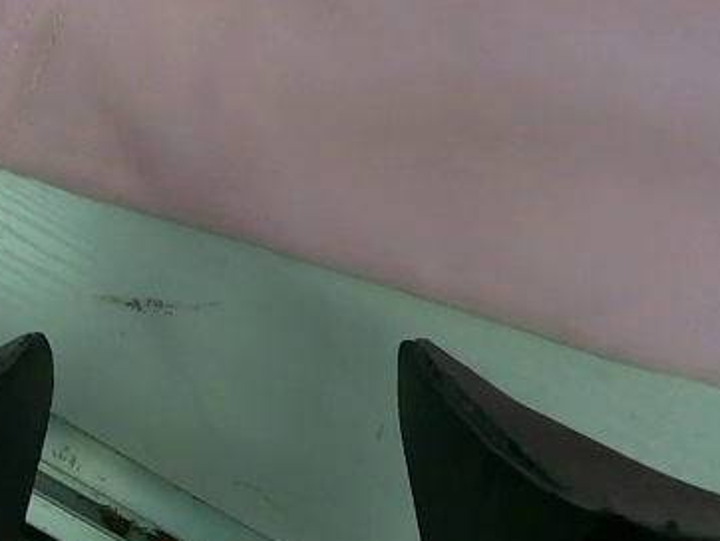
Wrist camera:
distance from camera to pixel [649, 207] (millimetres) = 214
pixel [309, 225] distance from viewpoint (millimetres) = 198
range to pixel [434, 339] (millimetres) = 210
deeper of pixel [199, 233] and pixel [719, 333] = pixel [719, 333]
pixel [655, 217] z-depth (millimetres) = 215
